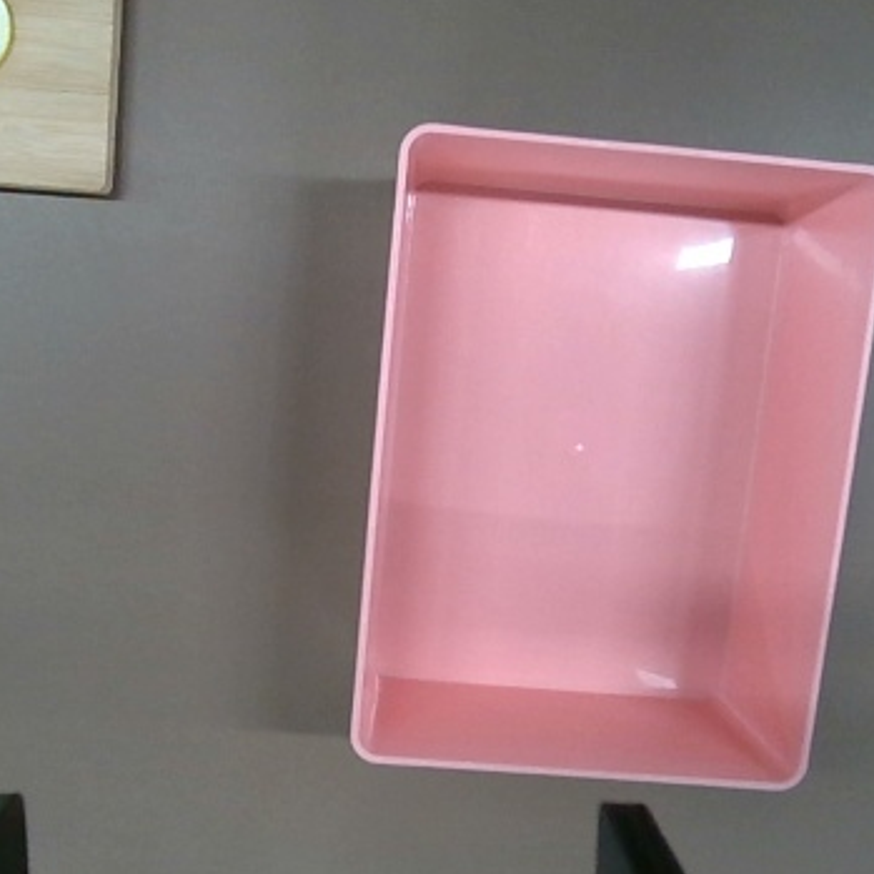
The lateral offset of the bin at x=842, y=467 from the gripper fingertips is 25 centimeters right.
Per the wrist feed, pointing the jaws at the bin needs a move up.
